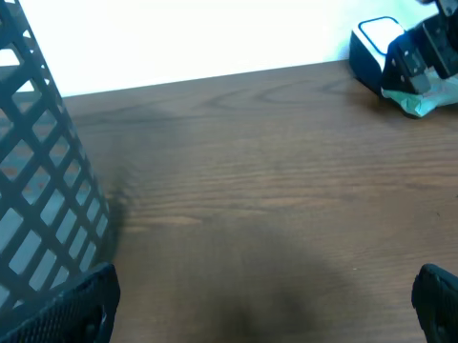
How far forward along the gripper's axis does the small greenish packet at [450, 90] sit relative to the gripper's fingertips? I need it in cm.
36.6
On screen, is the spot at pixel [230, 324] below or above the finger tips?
below
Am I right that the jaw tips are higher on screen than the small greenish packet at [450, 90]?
no
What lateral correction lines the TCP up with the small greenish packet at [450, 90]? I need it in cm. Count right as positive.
26.0
